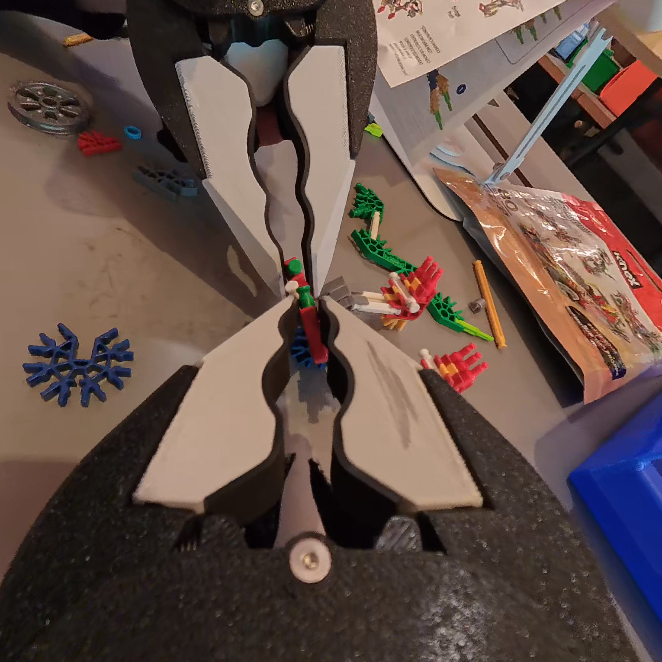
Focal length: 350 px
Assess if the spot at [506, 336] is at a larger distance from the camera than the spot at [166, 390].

yep

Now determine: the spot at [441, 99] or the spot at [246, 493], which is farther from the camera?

the spot at [441, 99]

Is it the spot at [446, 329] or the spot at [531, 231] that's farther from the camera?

the spot at [531, 231]

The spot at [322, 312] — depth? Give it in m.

0.133 m

